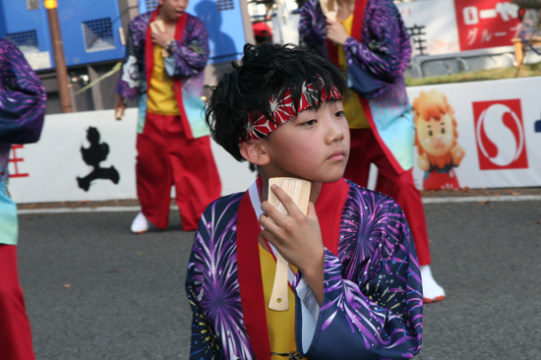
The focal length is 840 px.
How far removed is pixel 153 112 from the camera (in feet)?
22.6

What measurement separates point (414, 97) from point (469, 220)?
1671 mm

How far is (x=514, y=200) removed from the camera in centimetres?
684

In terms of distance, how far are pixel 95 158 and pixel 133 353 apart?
5060mm

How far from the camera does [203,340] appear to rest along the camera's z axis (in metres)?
1.88

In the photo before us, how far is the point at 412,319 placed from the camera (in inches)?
64.4

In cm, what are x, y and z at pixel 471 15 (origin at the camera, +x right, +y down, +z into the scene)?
(317, -260, 1323)

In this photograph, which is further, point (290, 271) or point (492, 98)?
point (492, 98)

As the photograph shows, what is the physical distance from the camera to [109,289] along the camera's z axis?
5.42 m

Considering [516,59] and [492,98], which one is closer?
[492,98]

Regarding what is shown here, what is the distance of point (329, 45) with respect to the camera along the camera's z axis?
428 cm

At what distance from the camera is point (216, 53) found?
603 inches

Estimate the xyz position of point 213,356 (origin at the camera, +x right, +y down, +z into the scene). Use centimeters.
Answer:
(-13, 39, 187)

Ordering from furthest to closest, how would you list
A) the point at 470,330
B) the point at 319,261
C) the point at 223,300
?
the point at 470,330
the point at 223,300
the point at 319,261

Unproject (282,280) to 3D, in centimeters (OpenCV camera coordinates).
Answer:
(2, 19, 155)

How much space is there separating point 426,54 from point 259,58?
484 inches

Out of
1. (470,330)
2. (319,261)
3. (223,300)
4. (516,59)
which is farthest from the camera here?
(516,59)

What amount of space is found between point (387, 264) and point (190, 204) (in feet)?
17.8

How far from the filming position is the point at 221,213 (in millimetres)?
1880

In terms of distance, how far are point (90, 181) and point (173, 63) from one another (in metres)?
2.76

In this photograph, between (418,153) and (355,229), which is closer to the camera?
(355,229)

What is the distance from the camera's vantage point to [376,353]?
1.54m

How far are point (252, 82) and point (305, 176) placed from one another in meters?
0.22
